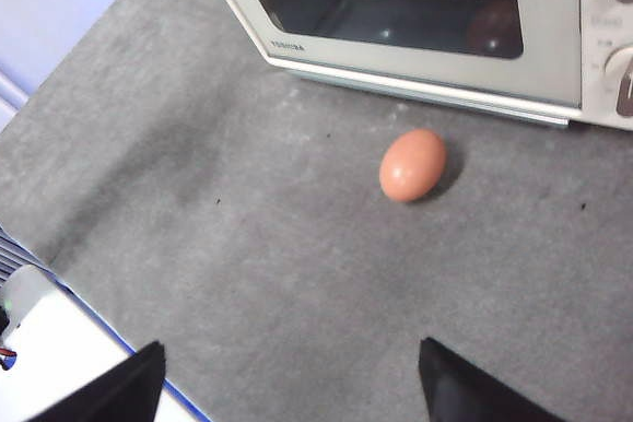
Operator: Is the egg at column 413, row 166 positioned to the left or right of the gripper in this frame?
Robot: right
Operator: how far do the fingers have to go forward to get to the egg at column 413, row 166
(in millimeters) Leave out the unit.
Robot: 240
